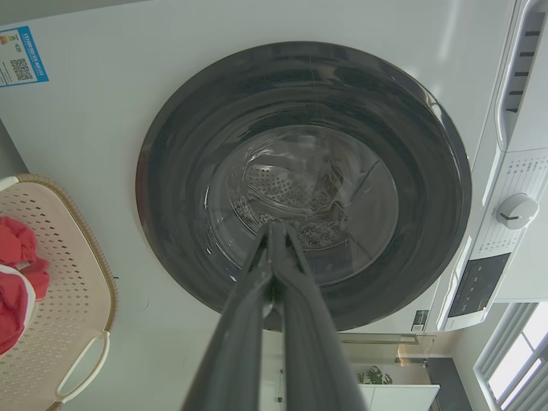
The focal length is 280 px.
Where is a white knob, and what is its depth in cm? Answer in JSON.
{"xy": [515, 209], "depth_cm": 42.3}
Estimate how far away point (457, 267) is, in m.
0.51
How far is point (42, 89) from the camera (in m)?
0.40
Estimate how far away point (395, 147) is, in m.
0.37
